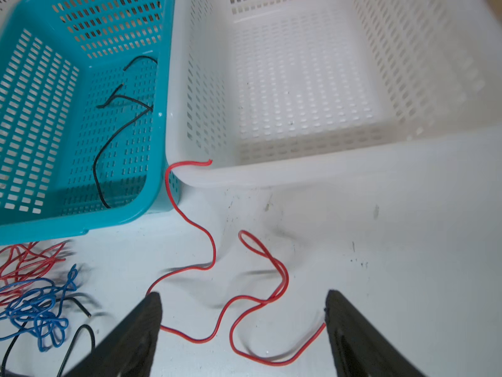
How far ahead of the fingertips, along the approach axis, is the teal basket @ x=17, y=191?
7.1 inches.
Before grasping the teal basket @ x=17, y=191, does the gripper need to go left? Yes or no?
Yes.
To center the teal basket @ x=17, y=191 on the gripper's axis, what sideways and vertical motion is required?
Left 11.8 inches / down 1.8 inches.
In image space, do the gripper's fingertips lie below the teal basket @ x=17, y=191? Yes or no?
Yes.
